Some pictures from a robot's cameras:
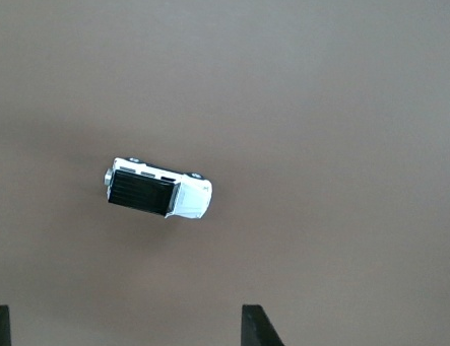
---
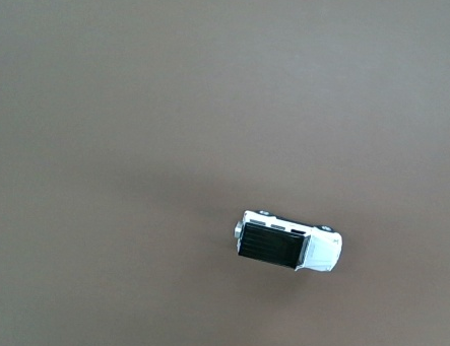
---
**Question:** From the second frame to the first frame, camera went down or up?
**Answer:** down

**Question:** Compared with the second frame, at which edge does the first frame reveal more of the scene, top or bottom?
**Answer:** bottom

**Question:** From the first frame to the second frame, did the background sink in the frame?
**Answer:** yes

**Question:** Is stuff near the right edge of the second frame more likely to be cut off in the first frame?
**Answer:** no

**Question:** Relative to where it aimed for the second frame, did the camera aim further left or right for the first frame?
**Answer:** right

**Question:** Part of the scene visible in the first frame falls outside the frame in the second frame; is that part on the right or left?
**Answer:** right

